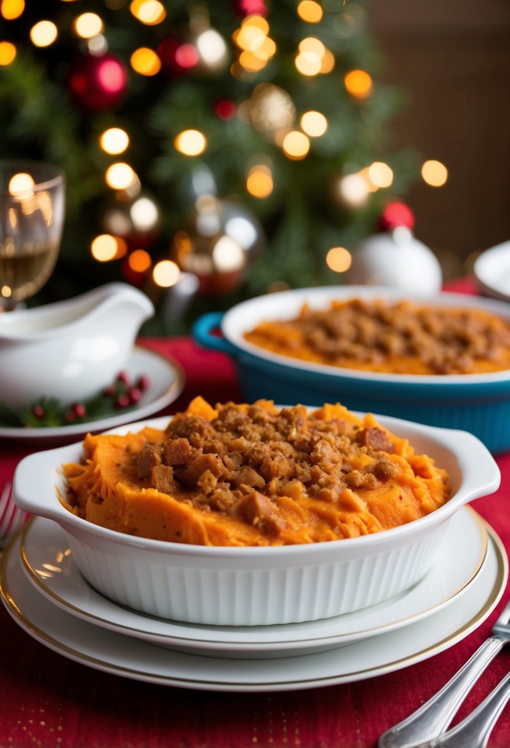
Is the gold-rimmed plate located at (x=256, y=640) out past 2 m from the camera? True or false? false
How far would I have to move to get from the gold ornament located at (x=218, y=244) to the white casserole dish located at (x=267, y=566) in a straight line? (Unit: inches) 32 in
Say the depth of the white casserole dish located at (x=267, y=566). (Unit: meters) 0.68 m
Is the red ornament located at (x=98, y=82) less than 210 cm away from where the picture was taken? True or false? true
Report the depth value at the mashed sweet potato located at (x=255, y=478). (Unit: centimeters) 73 cm
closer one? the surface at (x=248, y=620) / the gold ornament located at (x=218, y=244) the surface at (x=248, y=620)
